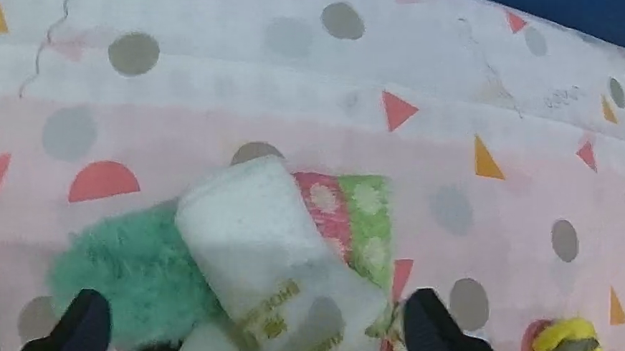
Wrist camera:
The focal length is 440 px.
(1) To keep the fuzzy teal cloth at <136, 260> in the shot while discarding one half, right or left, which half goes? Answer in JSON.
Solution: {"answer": "right"}
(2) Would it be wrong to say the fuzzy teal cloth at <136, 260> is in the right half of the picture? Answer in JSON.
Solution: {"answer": "yes"}
